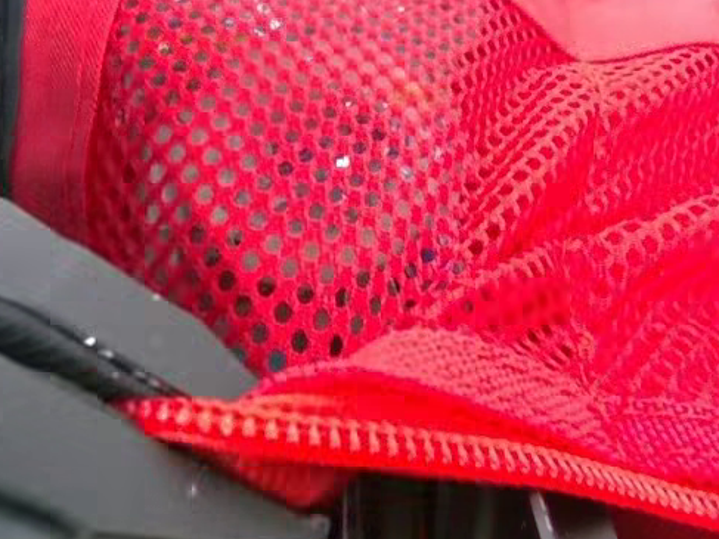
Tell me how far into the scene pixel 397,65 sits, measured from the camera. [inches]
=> 4.1 inches
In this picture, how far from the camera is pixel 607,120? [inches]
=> 4.5 inches
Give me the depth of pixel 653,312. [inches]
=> 3.8 inches
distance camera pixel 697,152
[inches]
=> 4.7 inches
